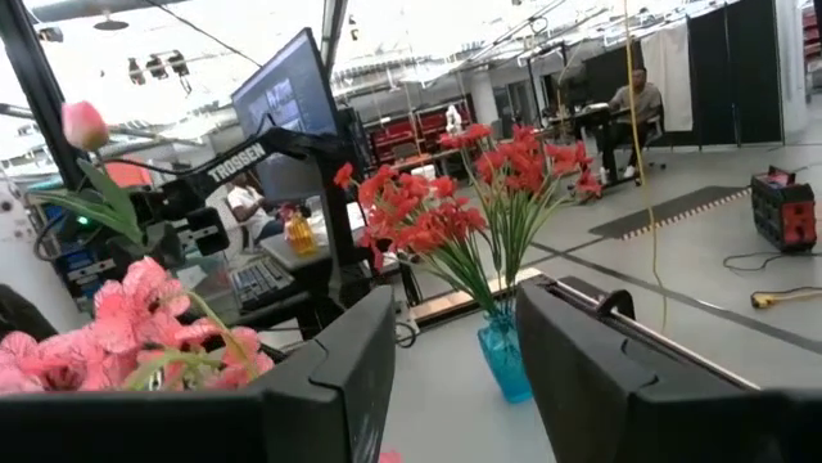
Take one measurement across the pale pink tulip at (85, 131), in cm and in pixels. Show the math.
Actual size ~ 4.6 cm
Opposite edges: (83, 101), (87, 149)
Size in the image = sqrt((87 - 83)**2 + (149 - 101)**2) = 48 px
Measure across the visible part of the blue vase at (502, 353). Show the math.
Actual size ~ 13.1 cm
Opposite edges: (493, 311), (513, 403)
Size in the image = sqrt((513 - 493)**2 + (403 - 311)**2) = 94 px
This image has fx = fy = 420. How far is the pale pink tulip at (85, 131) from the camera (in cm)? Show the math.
Depth = focal length * actual size / size in the image = 420 * 4.6 / 48 = 40.2 cm
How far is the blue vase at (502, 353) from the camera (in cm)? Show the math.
Depth = focal length * actual size / size in the image = 420 * 13.1 / 94 = 58.5 cm
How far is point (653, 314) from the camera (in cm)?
264.0
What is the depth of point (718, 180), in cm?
480.5
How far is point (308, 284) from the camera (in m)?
1.12
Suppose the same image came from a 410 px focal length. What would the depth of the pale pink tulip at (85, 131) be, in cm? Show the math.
Depth = focal length * actual size / size in the image = 410 * 4.6 / 48 = 39.3 cm
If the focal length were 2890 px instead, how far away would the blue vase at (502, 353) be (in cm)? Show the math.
Depth = focal length * actual size / size in the image = 2890 * 13.1 / 94 = 402.8 cm
